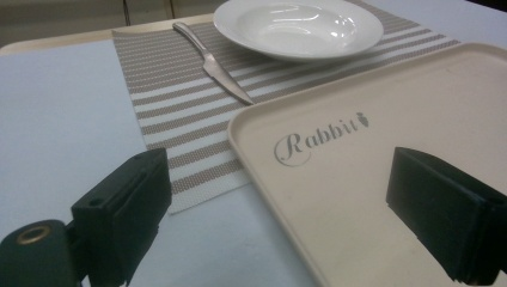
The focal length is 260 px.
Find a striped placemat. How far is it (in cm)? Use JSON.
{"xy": [185, 109], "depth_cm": 24.7}
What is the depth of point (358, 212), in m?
0.17
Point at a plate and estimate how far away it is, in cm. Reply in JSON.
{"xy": [300, 30], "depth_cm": 36.6}
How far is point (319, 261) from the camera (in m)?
0.15
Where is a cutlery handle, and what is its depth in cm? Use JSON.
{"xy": [179, 26], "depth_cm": 37.5}
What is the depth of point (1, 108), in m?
0.24
